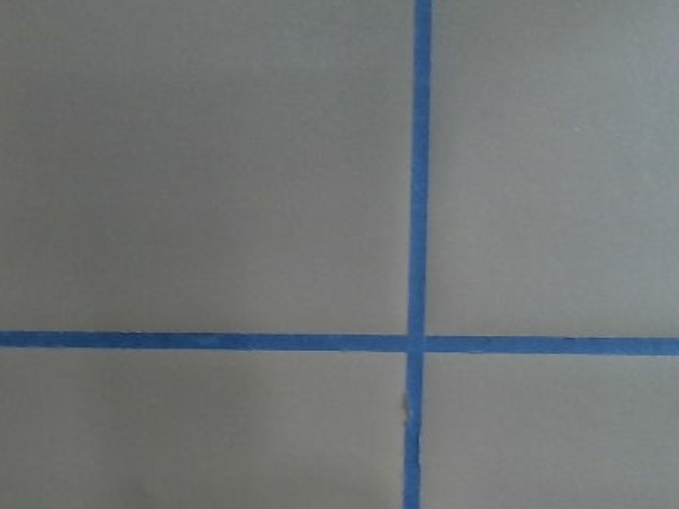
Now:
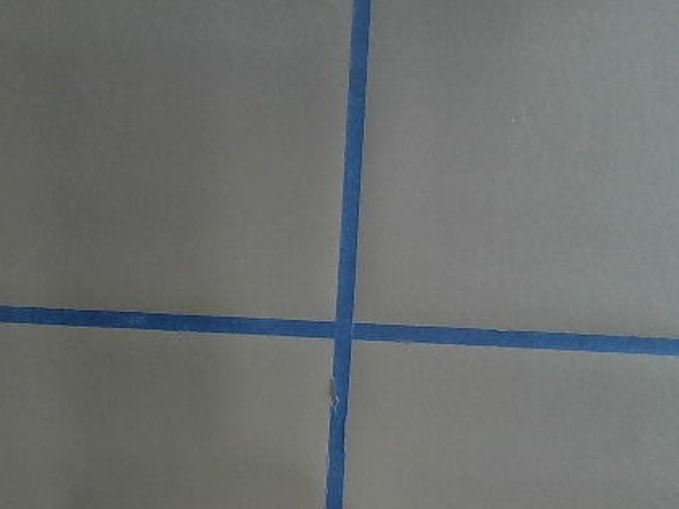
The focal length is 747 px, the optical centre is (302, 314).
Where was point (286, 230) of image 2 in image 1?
[354, 245]
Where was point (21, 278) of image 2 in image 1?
[94, 302]
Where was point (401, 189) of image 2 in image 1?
[467, 201]
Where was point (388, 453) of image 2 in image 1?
[464, 466]
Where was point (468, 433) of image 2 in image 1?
[544, 444]
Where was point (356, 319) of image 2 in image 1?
[427, 331]
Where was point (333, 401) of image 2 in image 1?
[406, 415]
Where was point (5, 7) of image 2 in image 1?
[76, 41]
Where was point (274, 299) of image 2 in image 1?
[343, 314]
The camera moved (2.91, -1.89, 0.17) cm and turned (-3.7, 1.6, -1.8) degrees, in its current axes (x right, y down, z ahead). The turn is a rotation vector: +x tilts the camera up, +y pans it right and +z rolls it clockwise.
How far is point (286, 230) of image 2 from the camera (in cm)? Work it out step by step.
Match in image 1: (354, 245)
Lens distortion: small
Without the rotation = (354, 245) rotated by (3.7, -1.6, 1.8) degrees = (336, 198)
Parallax in x = 336 - 286 = 50 px
Pixels from centre = 336 - 302 = 34 px
Depth = (focal length × move right - pixels from centre × move ahead) / parallax = (747 × 2.91 - 34 × 0.17) / 50 = (2173.77 - 5.78) / 50 = 2167.99 / 50 = 43.4 cm
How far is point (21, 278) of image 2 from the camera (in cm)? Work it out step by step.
Match in image 1: (94, 302)
Lens distortion: small
Without the rotation = (94, 302) rotated by (3.7, -1.6, 1.8) degrees = (72, 246)
Parallax in x = 72 - 21 = 51 px
Pixels from centre = 72 - 302 = -230 px
Depth = (focal length × move right - pixels from centre × move ahead) / parallax = (747 × 2.91 - (-230) × 0.17) / 51 = (2173.77 - (-39.1)) / 51 = 2212.87 / 51 = 43.4 cm
